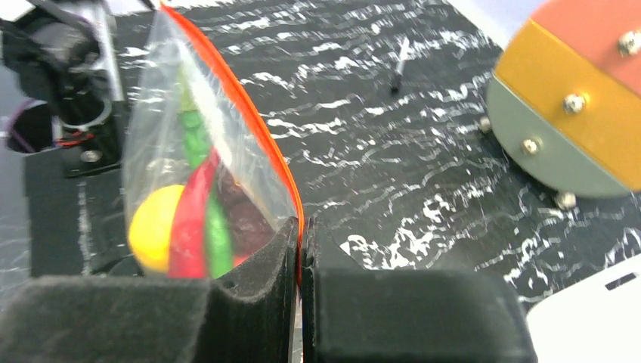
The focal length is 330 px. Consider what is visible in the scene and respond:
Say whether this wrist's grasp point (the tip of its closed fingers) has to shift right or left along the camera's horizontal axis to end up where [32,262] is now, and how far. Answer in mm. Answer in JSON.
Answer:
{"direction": "left", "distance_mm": 295}

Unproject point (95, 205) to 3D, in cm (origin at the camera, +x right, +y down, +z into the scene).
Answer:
(-26.8, 2.4, 38.6)

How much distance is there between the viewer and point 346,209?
41.9 cm

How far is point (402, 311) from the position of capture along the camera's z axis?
0.104 ft

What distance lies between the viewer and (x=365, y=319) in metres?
0.032

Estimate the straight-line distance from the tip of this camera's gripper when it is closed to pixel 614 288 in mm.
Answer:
245

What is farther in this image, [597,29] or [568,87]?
[568,87]

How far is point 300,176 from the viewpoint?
439 millimetres

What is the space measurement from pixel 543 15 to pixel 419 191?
0.249 metres

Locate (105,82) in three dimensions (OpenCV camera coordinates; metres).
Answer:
(-0.331, -0.157, 0.499)

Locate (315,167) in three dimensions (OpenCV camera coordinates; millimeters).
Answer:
(-7, -24, 449)

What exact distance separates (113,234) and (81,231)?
0.112ft

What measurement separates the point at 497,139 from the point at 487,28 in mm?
359

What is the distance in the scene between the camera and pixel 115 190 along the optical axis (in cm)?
40.0

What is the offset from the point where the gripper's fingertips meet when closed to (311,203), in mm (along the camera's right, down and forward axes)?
(-4, 7, 268)

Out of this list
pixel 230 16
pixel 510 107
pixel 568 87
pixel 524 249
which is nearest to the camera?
pixel 568 87

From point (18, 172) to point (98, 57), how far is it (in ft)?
0.569

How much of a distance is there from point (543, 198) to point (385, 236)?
0.248 metres

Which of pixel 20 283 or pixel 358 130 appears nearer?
pixel 20 283

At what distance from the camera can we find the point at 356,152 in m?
0.471

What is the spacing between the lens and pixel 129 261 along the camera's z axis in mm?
355

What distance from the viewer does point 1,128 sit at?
43.0 centimetres

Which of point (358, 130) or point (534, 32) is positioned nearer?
point (534, 32)

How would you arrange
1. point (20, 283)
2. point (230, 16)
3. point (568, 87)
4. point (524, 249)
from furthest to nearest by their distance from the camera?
point (230, 16)
point (524, 249)
point (568, 87)
point (20, 283)

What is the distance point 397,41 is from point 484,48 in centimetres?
18.5

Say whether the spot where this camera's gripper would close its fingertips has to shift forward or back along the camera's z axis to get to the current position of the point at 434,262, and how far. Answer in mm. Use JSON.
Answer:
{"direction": "forward", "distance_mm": 241}

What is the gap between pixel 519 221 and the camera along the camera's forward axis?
0.436m
